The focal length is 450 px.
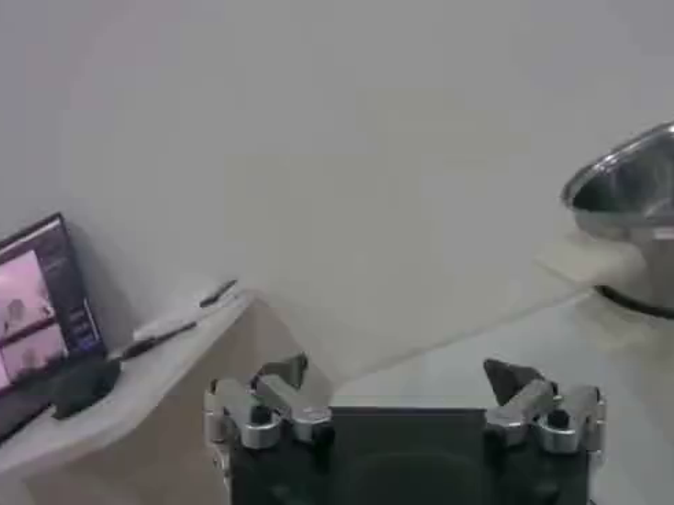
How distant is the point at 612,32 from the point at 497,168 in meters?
0.21

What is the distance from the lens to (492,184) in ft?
2.07

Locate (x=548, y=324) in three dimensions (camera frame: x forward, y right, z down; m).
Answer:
(0.611, 0.297, 0.101)

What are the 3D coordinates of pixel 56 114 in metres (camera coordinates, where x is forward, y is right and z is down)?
(0.742, -0.435, -0.216)

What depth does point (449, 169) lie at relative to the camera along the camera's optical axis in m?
0.64

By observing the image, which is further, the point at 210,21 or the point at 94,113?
the point at 94,113

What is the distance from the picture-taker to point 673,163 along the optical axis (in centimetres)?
41.2

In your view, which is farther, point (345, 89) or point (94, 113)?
point (94, 113)

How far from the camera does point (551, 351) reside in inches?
21.91

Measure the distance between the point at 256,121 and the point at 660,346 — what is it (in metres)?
0.58

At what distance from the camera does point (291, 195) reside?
0.70 metres

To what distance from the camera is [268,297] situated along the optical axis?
0.76m

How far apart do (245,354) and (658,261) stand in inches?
26.02

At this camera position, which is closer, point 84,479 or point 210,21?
point 210,21

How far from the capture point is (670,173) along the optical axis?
0.41 meters

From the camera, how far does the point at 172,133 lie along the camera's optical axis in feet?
2.34

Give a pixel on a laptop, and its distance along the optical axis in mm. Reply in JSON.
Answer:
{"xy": [13, 330], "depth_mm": 807}

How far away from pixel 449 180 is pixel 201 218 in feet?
1.29
